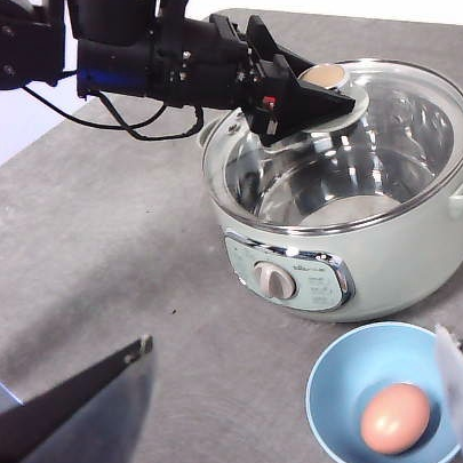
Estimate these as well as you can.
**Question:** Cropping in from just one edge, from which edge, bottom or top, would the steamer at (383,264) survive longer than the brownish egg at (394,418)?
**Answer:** bottom

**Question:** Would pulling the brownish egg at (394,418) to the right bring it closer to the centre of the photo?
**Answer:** no

